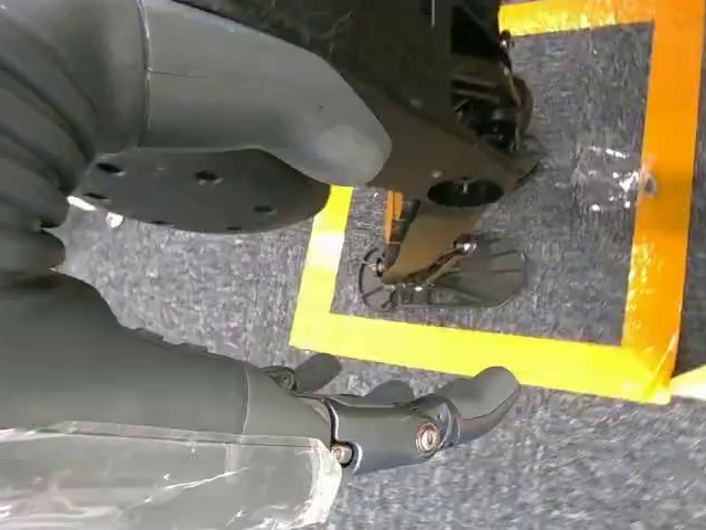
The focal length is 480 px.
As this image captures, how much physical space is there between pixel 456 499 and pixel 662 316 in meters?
0.333

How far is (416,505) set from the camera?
59.8cm

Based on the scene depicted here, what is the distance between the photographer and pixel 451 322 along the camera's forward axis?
0.638 meters

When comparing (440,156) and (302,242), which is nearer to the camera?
(440,156)

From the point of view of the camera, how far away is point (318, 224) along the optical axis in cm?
77.5

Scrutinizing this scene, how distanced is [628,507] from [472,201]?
0.424m

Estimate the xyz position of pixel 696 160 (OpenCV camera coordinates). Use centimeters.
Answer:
(42.4, -12.9, 55.2)

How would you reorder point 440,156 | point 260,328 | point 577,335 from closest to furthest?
point 440,156 < point 577,335 < point 260,328

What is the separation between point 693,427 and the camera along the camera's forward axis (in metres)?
0.490

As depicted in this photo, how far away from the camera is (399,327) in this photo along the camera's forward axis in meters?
0.671

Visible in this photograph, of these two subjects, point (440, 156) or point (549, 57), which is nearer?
point (440, 156)

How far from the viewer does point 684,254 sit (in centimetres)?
53.4

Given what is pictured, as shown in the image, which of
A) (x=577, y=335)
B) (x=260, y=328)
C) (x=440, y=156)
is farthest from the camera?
(x=260, y=328)

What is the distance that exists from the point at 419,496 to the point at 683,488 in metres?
0.300

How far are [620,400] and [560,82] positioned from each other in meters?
0.434

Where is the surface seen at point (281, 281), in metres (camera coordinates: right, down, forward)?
(-0.113, 0.026, 0.783)

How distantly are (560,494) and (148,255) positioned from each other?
30.68 inches

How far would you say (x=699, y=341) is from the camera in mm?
507

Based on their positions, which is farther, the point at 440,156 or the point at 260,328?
the point at 260,328

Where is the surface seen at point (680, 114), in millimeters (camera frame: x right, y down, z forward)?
(417, -193, 574)

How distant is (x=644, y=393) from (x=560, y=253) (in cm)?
19.2

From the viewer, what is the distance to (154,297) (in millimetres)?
883

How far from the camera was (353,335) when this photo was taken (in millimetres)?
699
